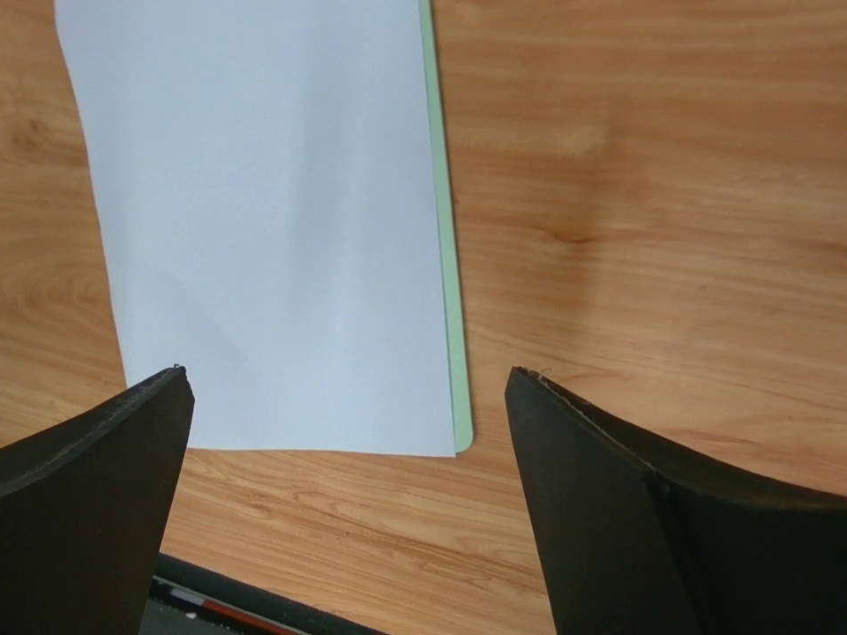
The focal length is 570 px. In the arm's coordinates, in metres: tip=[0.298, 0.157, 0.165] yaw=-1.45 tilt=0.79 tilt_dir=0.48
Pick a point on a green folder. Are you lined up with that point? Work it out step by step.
Green folder: pixel (442, 212)
Spot straight below the gripper: (451, 303)
Gap right in the image ≈ -0.005 m
Gap up in the image ≈ 0.046 m
Image right, in the arm's axes = (cos(yaw), sin(yaw)) = (cos(-1.45), sin(-1.45)) = (0.121, -0.993)
Image up, in the arm's axes = (-sin(yaw), cos(yaw)) = (0.993, 0.121)
Move = gap right × image right + gap up × image up = -0.005 × (0.121, -0.993) + 0.046 × (0.993, 0.121) = (0.045, 0.011) m
New position = tip + move = (0.298, 0.157) + (0.045, 0.011) = (0.343, 0.168) m
Length of the move = √(0.045² + 0.011²) = 0.046 m
Lined up (within 0.02 m)? 0.046 ≥ 0.02, so no
